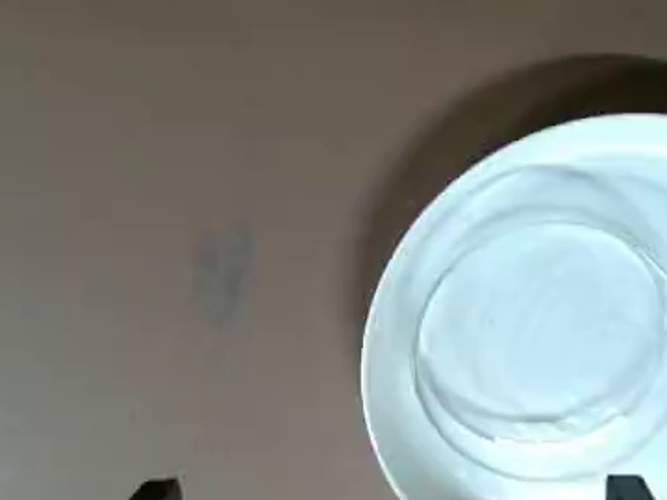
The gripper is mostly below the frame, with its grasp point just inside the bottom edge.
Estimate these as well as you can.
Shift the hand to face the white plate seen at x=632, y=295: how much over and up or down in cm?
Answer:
right by 8.0, up by 1.8
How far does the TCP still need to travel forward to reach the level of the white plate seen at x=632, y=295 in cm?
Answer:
11.7
